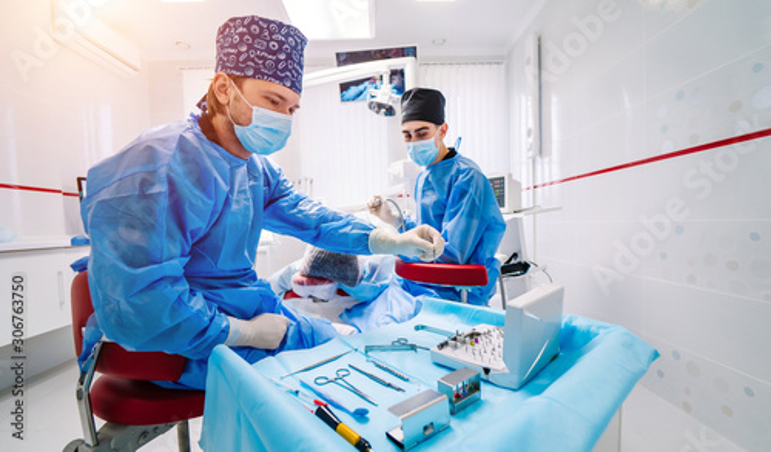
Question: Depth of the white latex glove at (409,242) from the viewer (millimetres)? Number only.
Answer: 1025

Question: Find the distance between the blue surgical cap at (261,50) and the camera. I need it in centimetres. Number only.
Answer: 91.5

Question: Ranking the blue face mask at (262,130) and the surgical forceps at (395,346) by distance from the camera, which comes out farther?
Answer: blue face mask

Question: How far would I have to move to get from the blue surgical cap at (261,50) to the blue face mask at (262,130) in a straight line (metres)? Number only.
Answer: 0.172

